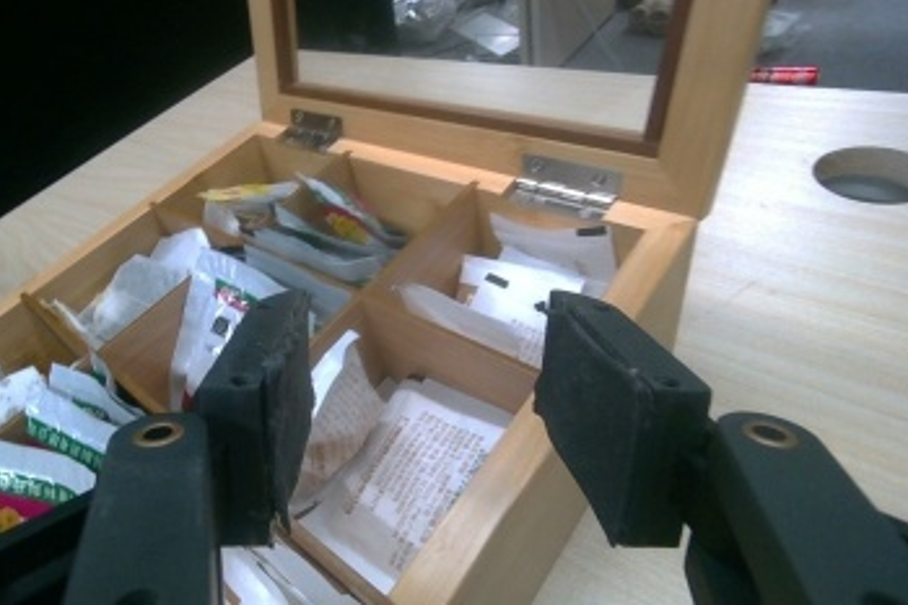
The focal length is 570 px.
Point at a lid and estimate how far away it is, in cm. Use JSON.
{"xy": [489, 112], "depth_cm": 22.9}
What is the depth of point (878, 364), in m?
0.21
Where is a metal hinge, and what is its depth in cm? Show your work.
Position in the image: (561, 185)
Edge pixels: (520, 177), (616, 198)
Size in pixels = √((616 − 520)² + (198 − 177)²) = 98 px
Physical size ≈ 3.7 cm
Depth = focal length × physical size / size in pixels = 570 × 3.7 / 98 = 21.5 cm
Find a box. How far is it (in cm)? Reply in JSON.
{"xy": [434, 157], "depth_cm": 24.2}
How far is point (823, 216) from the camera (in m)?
0.27
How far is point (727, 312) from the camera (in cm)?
24.1
